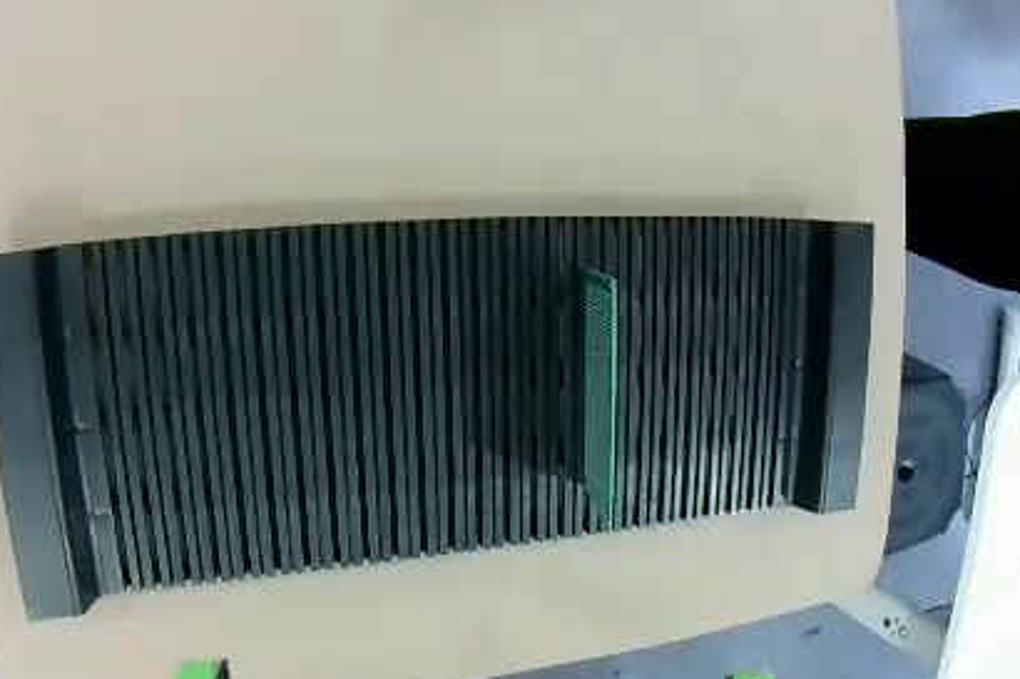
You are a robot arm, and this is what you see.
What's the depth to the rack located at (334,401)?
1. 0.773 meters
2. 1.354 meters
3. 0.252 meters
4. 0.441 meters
4
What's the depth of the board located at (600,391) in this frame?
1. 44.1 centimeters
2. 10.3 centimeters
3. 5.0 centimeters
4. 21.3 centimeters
1
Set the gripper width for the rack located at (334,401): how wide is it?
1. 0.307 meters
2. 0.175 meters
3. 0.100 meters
2
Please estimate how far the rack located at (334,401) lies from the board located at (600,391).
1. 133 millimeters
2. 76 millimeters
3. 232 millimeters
1
